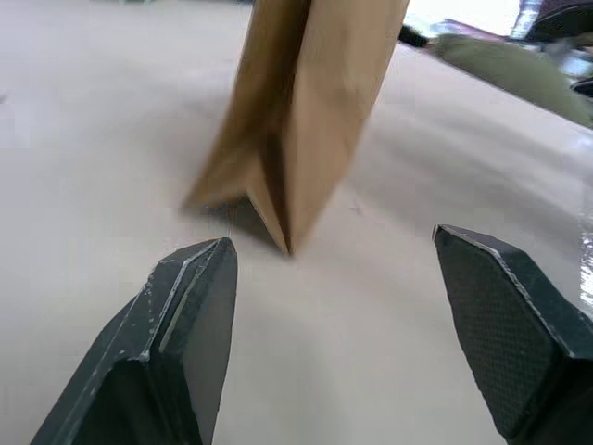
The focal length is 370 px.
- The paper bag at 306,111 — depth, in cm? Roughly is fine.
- 17 cm
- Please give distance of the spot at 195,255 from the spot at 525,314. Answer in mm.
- 64 mm
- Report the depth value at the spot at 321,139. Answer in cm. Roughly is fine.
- 18 cm
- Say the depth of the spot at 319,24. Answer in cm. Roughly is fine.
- 16 cm
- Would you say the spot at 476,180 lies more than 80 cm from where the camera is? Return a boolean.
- False
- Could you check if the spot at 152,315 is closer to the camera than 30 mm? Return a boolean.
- False
